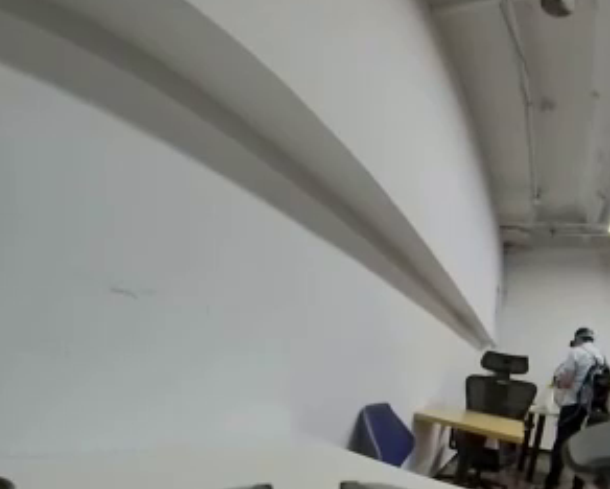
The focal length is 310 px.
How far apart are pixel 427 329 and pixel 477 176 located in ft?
4.818

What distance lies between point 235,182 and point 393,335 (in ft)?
3.279

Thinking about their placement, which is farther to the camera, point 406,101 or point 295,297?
point 406,101

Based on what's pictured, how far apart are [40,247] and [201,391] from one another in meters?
0.395

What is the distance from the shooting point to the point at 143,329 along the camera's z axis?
1.622 ft

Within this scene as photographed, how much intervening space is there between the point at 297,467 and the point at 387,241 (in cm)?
96.1

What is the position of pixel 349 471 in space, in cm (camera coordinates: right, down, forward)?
(9.8, 45.6, 52.6)

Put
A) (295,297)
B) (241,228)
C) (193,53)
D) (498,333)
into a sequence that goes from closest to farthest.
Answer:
(193,53) → (241,228) → (295,297) → (498,333)

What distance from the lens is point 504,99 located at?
7.694 ft

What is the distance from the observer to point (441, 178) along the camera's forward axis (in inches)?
58.45

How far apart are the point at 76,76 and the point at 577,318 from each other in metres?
5.417

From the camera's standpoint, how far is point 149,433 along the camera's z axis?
1.517ft

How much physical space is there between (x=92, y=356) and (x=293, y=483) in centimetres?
40.7

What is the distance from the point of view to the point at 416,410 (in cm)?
162.5

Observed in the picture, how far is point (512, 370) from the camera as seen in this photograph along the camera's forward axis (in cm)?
183.6

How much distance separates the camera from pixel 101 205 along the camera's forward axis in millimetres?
467

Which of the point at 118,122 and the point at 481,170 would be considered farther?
the point at 481,170

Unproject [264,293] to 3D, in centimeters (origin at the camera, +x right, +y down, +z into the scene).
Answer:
(-9.6, 11.4, 73.4)

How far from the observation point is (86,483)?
287 mm

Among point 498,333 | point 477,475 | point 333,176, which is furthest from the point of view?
point 498,333

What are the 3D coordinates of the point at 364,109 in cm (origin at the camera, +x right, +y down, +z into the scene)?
(15.9, -37.0, 86.4)

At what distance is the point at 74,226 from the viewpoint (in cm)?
42.9

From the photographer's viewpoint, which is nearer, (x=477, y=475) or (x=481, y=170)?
(x=477, y=475)
